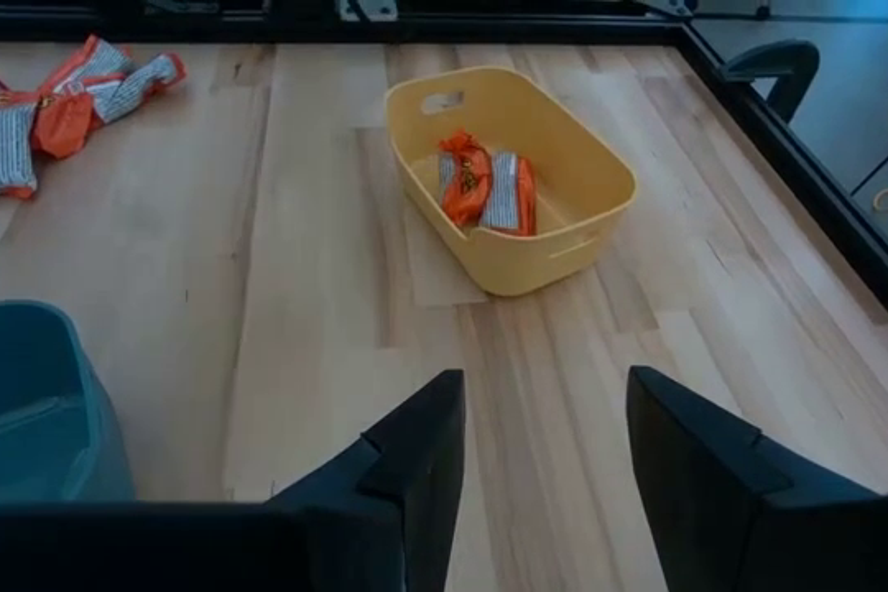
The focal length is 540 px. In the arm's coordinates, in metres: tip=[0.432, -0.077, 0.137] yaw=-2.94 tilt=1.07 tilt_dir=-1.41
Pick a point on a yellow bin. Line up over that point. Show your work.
Yellow bin: pixel (487, 101)
Spot straight below the gripper: (480, 573)
Error right in the image ~ -0.001 m
Error up in the image ~ 0.285 m
Image right, in the arm's axes = (cos(yaw), sin(yaw)) = (cos(-2.94), sin(-2.94)) = (-0.980, -0.200)
Image up, in the arm's axes = (-sin(yaw), cos(yaw)) = (0.200, -0.980)
Move = error right * image right + error up * image up = -0.001 * (-0.980, -0.200) + 0.285 * (0.200, -0.980) = (0.058, -0.279) m
Target = tip + move = (0.432, -0.077) + (0.058, -0.279) = (0.490, -0.356) m
Distance to move = sqrt(0.058**2 + (-0.279)**2) = 0.285 m
Lined up already (within 0.02 m)? 0.285 >= 0.02, so no
